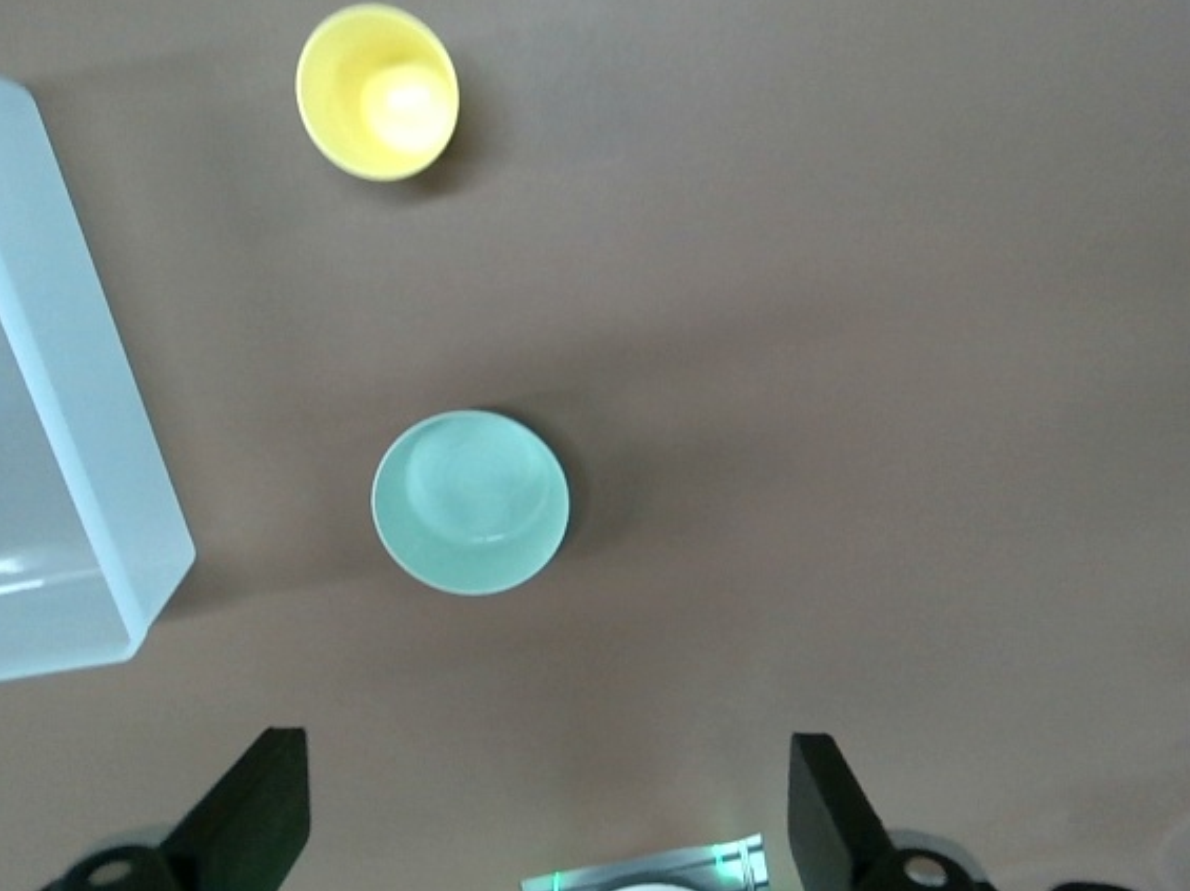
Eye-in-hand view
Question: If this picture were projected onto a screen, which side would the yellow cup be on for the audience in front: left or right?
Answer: left

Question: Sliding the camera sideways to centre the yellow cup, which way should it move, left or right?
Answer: left

